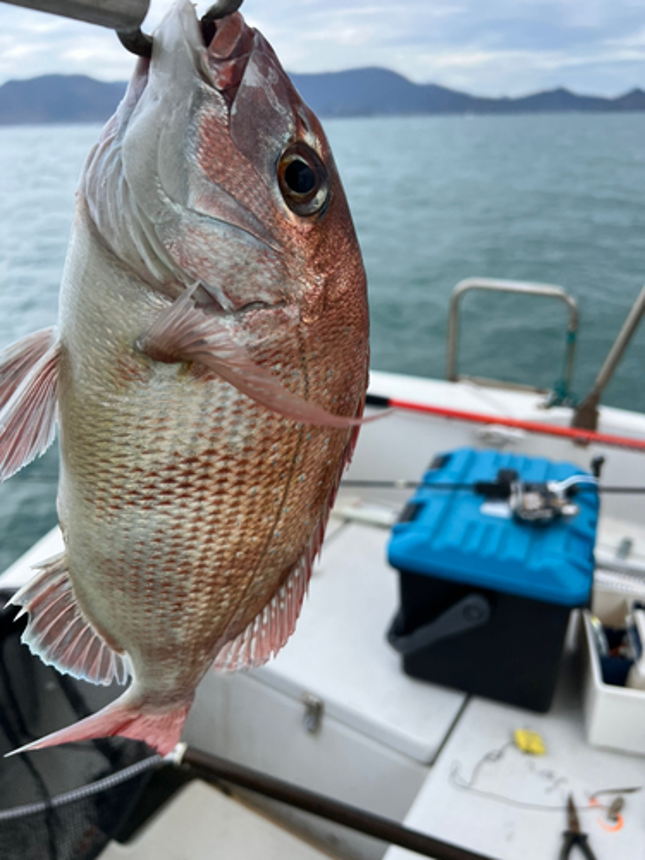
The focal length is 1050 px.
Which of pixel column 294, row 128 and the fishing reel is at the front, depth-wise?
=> Between pixel column 294, row 128 and the fishing reel, the one that comes first in depth is pixel column 294, row 128.
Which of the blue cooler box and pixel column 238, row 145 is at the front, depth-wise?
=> Between the blue cooler box and pixel column 238, row 145, the one that comes first in depth is pixel column 238, row 145.
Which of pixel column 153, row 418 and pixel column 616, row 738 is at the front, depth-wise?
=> Between pixel column 153, row 418 and pixel column 616, row 738, the one that comes first in depth is pixel column 153, row 418.
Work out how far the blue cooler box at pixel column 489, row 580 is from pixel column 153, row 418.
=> Going straight from the blue cooler box at pixel column 489, row 580 to pixel column 153, row 418 covers 974 millimetres.
